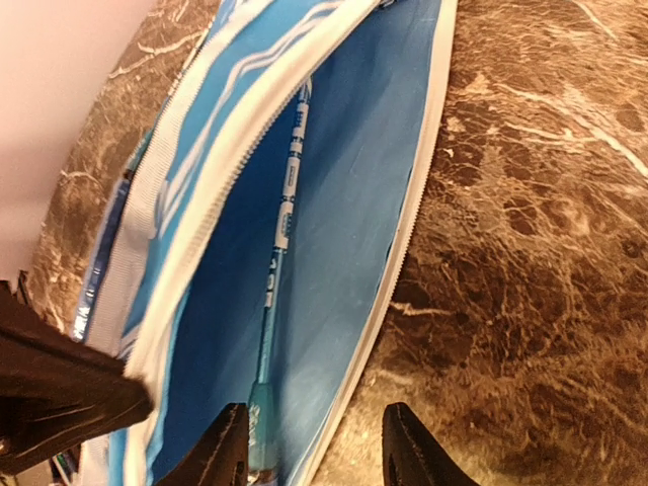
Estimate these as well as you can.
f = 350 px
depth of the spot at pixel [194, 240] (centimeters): 8.8
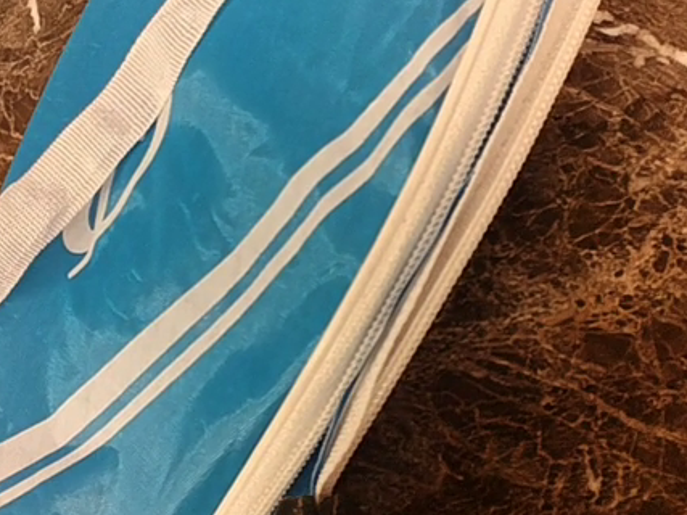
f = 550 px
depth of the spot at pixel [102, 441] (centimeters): 12.4
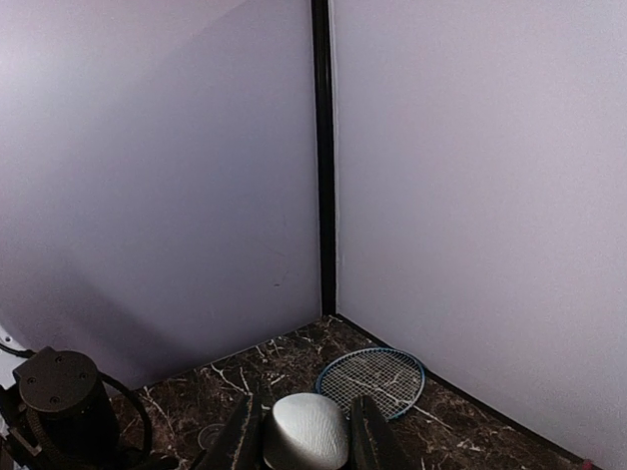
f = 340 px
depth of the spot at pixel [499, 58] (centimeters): 43.5
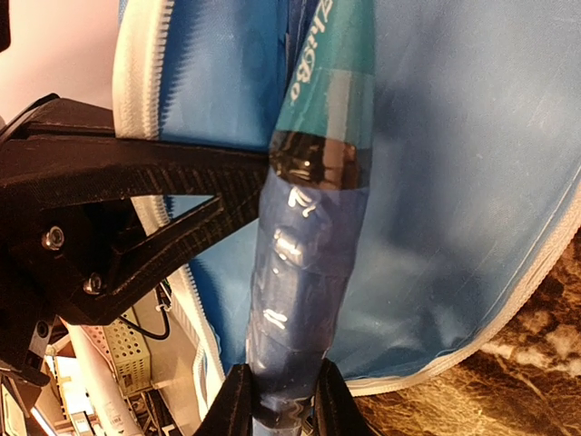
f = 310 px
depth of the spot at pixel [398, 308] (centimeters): 11.4
